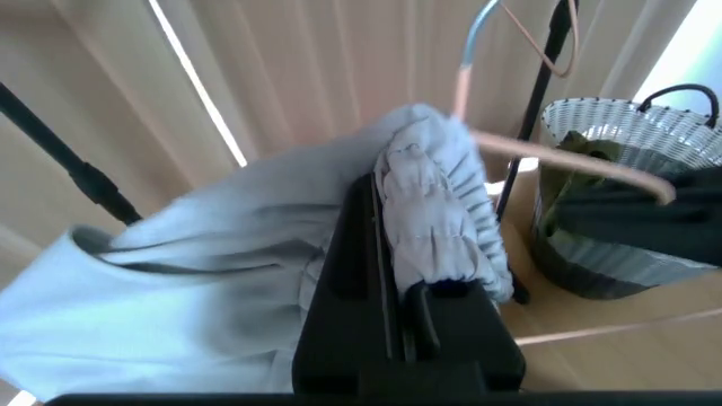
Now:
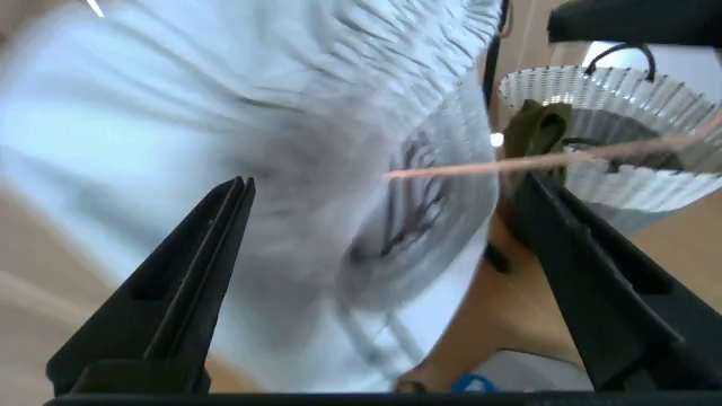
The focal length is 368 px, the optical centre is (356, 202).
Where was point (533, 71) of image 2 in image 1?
[581, 101]
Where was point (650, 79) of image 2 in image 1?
[710, 124]
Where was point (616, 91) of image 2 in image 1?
[670, 133]
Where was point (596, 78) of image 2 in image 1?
[649, 116]
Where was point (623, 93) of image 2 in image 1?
[677, 135]
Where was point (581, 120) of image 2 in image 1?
[627, 156]
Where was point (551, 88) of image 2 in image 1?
[598, 120]
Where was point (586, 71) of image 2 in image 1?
[639, 108]
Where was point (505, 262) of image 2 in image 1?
[525, 292]
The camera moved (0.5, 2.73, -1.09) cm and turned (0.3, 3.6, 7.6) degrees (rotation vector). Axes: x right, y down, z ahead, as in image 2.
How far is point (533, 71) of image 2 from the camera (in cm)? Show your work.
Same point in image 1: (581, 101)
Lens distortion: small
With the camera's turn undone = (581, 101) rotated by (-0.3, -3.6, -7.6) degrees = (536, 80)
Shift in y = 80 - 71 = 9 px, too small to triangulate
Depth ~ 96.8 cm
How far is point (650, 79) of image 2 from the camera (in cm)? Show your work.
Same point in image 1: (710, 124)
Lens distortion: small
With the camera's turn undone = (710, 124) rotated by (-0.3, -3.6, -7.6) degrees = (655, 88)
Shift in y = 88 - 79 = 9 px, too small to triangulate
Depth ~ 88.1 cm
